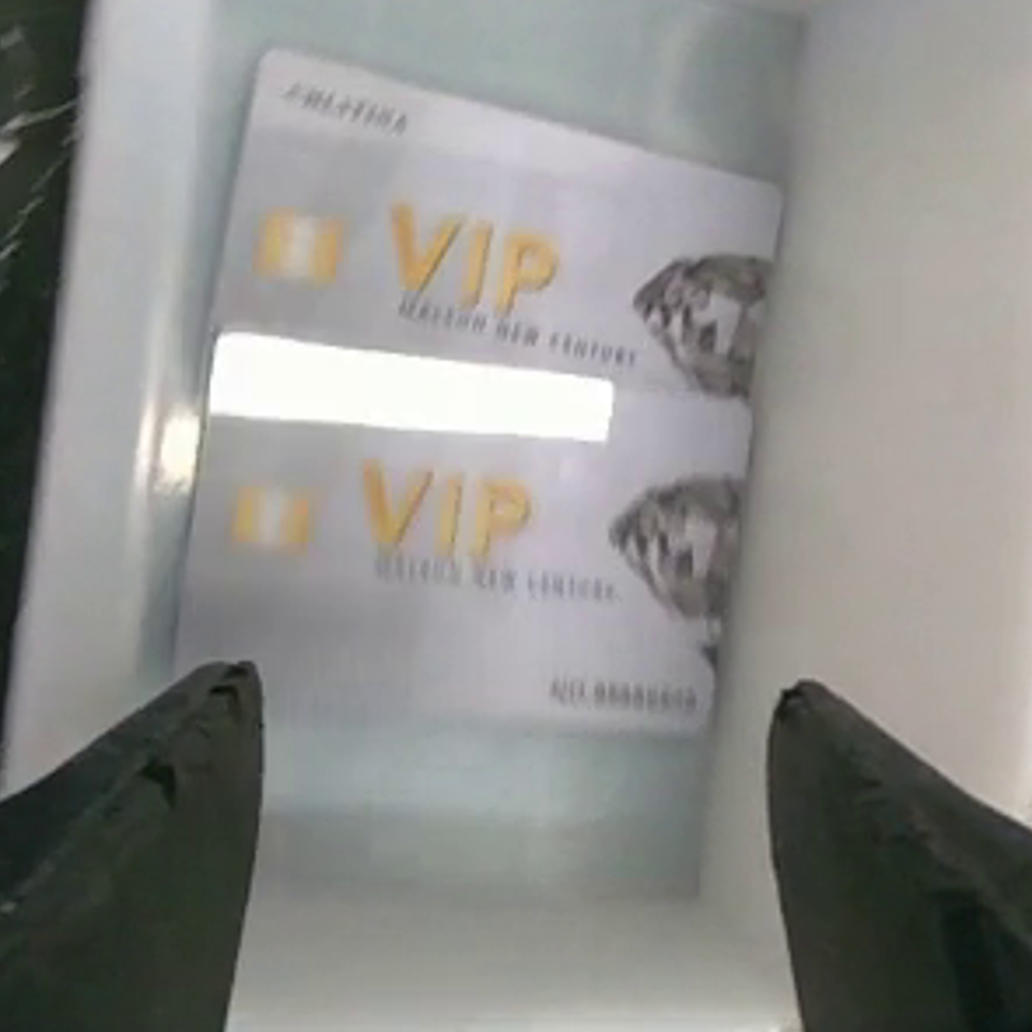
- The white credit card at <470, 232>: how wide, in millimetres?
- About 37 mm
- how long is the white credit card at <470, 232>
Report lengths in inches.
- About 3.3 in
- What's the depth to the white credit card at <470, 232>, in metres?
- About 0.225 m
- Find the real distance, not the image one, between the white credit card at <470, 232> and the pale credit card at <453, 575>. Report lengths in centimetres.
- About 5.1 cm
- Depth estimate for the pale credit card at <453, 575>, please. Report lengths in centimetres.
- About 22.8 cm
